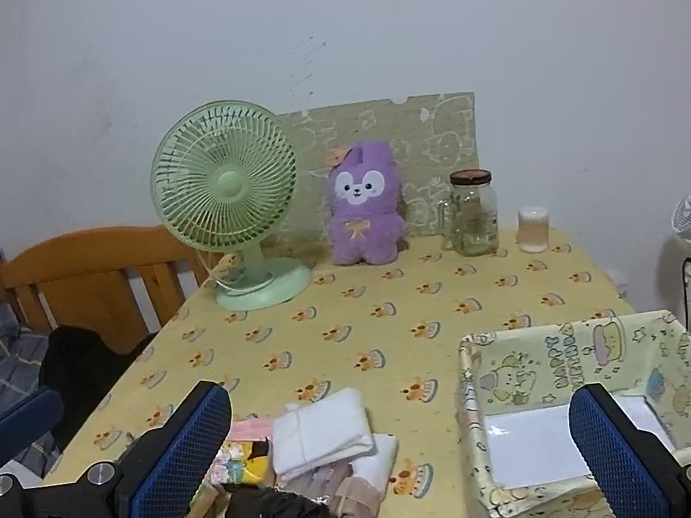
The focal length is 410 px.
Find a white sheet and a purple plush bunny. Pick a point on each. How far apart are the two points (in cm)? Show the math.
White sheet: pixel (533, 449), depth ≈ 30.8 cm
Purple plush bunny: pixel (367, 227), depth ≈ 70.1 cm
Difference in the image plane ≈ 27.9 cm
Depth difference = 70.1 − 30.8 = 39.3 cm
Straight-line distance = √(difference in the image plane² + depth difference²) = √(27.9² + 39.3²) = 48.2 cm
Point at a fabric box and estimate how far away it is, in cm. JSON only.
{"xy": [522, 371], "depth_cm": 32.6}
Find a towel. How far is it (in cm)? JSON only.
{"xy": [326, 431], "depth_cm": 31.3}
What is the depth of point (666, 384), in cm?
29.3
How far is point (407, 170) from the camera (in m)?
0.775
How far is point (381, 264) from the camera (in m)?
0.725
